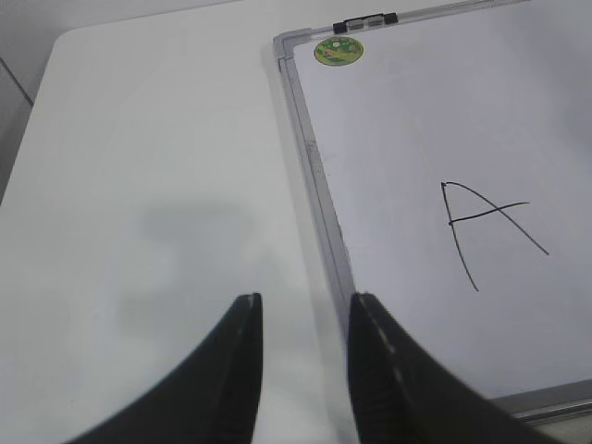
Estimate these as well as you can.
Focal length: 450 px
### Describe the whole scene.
A gray-framed whiteboard lies on the right side of a pale, whitish-gray table, with a green oval sticker and a small black piece near its top edge. A few dark lines resembling a letter A are drawn on it. Two dark gripper fingers point up from the bottom of the view.

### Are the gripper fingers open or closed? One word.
Open

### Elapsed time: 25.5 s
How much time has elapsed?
25.5 seconds

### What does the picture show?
A whiteboard with a gray frame and a few dark marker strokes lies on a pale tabletop, with two dark gripper fingers in front.

### The tabletop at column 148, row 185 to point column 329, row 211, how far, in centimeters?
18.2

